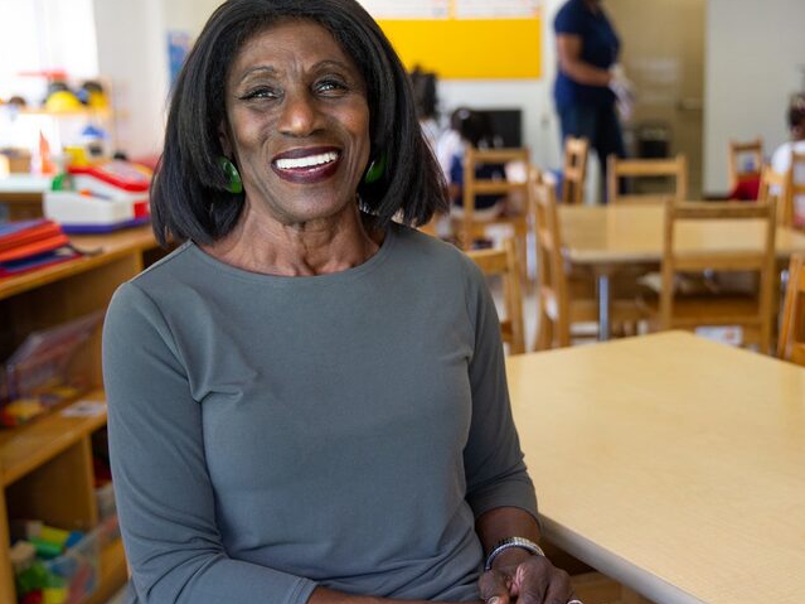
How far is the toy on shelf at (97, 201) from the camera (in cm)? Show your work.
Edges: (42, 196), (149, 196)
Physical size: about 29.8 cm
Size in pixels = 149 - 42 = 107 px
Focal length: about 1070 px
Distance from the camera = focal length * physical size / size in pixels = 1070 * 29.8 / 107 = 298.0 cm
